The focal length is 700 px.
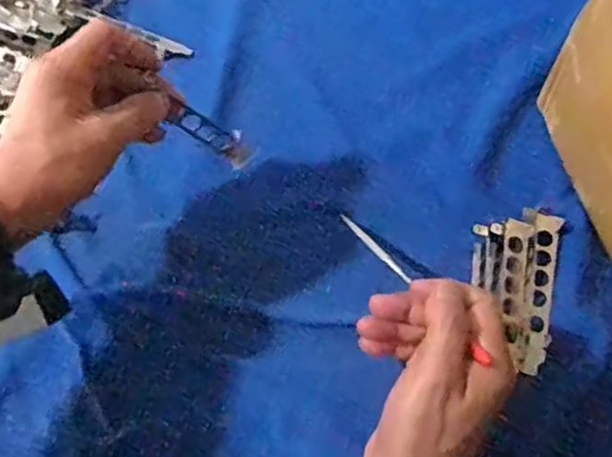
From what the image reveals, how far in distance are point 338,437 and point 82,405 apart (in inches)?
6.71

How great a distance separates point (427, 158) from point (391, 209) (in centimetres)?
5.5

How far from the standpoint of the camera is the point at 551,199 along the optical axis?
0.536 metres

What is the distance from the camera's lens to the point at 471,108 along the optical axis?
58.3 cm

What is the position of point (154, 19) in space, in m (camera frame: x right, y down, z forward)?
(-0.137, -0.190, 0.634)

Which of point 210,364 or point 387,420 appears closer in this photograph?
point 387,420

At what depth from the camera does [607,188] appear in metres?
0.483

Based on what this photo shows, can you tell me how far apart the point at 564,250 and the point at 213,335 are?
0.260 m

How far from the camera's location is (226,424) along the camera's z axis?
467 mm

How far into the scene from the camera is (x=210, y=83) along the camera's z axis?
60.8 centimetres

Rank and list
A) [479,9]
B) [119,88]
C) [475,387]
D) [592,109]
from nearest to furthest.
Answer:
1. [475,387]
2. [119,88]
3. [592,109]
4. [479,9]

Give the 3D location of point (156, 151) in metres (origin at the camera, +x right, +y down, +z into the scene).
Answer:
(-0.121, -0.062, 0.568)

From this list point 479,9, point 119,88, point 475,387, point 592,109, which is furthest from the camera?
point 479,9

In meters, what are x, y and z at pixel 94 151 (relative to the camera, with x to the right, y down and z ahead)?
(-0.123, -0.045, 0.409)

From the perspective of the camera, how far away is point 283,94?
60.6cm

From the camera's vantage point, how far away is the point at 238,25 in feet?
2.100

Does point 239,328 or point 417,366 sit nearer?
point 417,366

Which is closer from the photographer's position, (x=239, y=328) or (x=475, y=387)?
(x=475, y=387)

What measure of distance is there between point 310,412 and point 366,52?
0.326m

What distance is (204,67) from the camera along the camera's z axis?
2.015 feet

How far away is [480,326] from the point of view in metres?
0.401

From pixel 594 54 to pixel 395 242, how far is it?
0.628 ft

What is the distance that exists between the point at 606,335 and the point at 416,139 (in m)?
0.207
